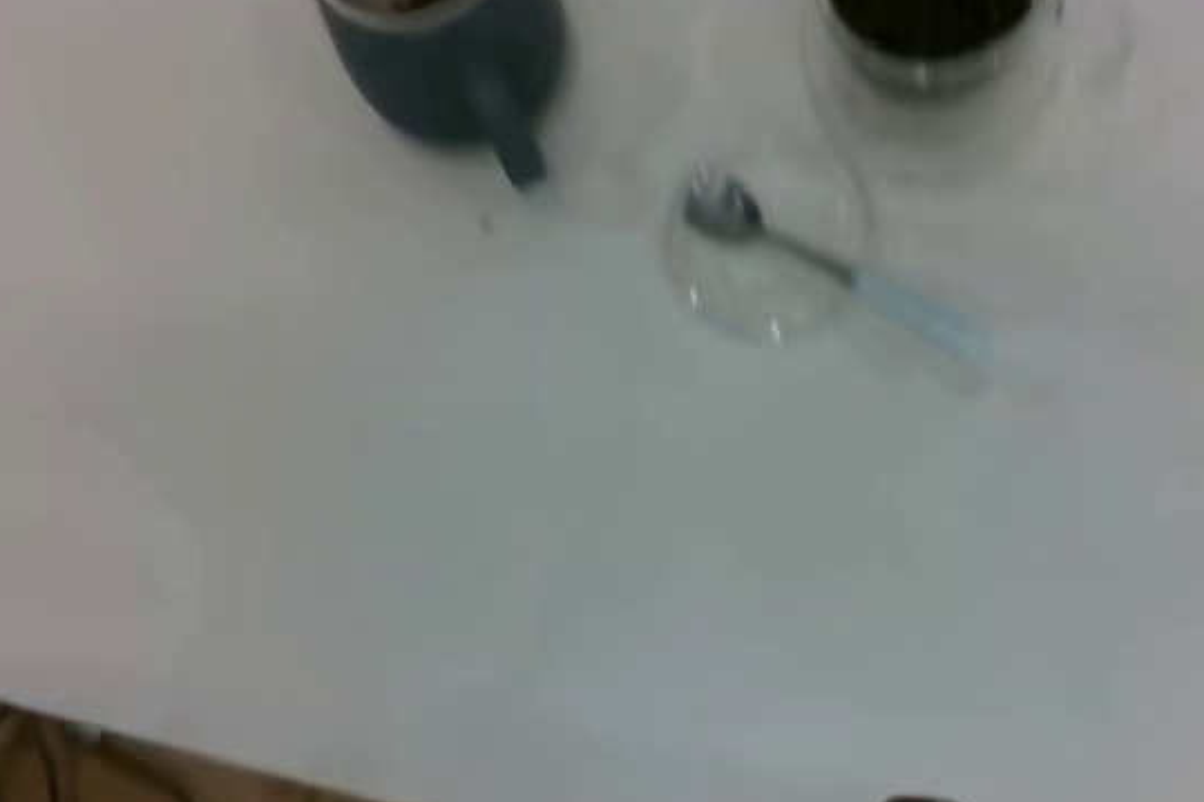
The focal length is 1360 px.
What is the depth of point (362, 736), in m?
0.533
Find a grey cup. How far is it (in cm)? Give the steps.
Position in the image: (452, 41)
Edge pixels: (354, 81), (559, 81)
Apparent size = 559 - 354 = 205 px
Physical size ~ 8.2 cm
Depth = focal length * physical size / apparent size = 1360 * 8.2 / 205 = 54.4 cm
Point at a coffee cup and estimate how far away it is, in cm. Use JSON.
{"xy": [932, 27], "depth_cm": 50.1}
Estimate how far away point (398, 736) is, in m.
0.531
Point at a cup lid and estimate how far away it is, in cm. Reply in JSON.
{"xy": [765, 251], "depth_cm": 56.1}
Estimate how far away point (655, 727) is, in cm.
52.1
